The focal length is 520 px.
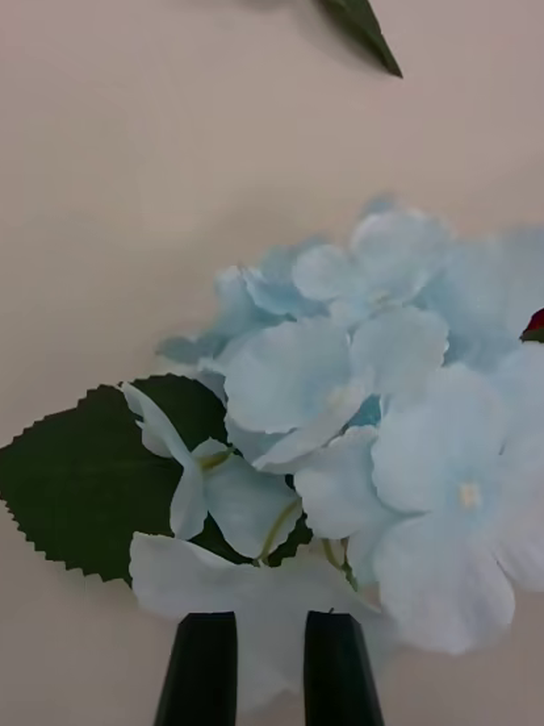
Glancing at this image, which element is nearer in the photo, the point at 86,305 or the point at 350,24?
the point at 86,305

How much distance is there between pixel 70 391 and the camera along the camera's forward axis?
182 millimetres

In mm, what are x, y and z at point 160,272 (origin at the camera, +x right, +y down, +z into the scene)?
(-45, -37, 211)

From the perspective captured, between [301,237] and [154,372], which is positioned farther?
[301,237]

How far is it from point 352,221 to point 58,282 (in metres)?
0.149

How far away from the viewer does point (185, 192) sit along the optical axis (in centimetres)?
22.8

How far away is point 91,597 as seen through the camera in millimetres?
166

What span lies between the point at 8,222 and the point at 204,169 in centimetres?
8.9

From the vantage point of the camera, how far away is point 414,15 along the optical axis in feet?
1.151

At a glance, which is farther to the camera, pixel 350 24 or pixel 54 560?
pixel 350 24

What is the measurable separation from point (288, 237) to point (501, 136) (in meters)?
0.208

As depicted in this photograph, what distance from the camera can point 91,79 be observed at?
224 millimetres

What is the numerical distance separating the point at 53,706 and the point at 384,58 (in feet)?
1.178

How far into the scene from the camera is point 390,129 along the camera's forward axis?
0.995 feet

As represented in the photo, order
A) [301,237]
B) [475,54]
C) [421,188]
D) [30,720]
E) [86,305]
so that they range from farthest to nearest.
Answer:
[475,54]
[421,188]
[301,237]
[86,305]
[30,720]

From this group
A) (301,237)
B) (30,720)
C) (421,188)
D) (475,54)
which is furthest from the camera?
(475,54)

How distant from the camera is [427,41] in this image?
0.347 metres

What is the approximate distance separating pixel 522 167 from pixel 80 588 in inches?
14.36

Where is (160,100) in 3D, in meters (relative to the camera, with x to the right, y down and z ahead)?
(-0.051, -0.120, 0.237)

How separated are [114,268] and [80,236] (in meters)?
0.018

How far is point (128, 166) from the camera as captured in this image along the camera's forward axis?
0.219 m

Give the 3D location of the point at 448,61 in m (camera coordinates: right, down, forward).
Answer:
(0.121, -0.206, 0.352)

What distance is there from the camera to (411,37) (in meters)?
0.341
